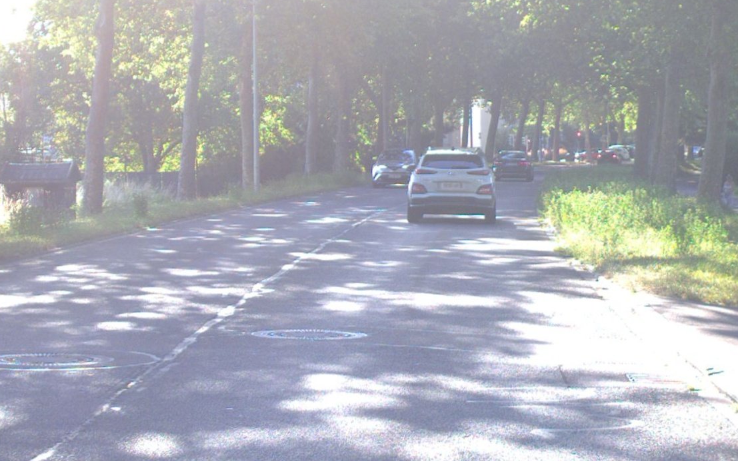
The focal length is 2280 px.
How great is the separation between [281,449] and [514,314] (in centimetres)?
938

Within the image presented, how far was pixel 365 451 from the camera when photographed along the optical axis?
38.2 ft

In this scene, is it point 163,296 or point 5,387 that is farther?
point 163,296

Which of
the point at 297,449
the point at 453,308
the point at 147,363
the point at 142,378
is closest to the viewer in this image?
the point at 297,449

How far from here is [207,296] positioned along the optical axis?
2369cm

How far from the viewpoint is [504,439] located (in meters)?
12.2

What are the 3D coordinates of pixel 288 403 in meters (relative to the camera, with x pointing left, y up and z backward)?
(0.49, -1.04, -13.87)

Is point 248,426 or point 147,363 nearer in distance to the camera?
point 248,426

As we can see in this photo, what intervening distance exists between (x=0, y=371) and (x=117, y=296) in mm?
7847

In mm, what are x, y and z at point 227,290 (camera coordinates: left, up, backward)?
(1532, -635, -24698)

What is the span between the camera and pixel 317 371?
15.9 m

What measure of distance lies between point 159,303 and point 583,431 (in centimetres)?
1059

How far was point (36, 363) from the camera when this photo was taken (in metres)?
16.4

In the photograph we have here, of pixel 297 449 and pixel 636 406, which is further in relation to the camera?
pixel 636 406

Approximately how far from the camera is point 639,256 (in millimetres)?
28802

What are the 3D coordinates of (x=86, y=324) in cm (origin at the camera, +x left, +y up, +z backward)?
(241, -80, -1963)

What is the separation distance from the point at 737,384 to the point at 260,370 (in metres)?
3.34

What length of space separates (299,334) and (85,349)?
223 cm

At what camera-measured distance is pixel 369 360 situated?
54.4ft

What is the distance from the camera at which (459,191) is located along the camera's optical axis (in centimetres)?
4570

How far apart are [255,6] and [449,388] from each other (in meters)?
58.9

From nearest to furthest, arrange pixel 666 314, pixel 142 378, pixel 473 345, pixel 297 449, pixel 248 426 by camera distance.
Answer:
pixel 297 449 → pixel 248 426 → pixel 142 378 → pixel 473 345 → pixel 666 314

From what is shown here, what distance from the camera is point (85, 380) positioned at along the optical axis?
1513 cm
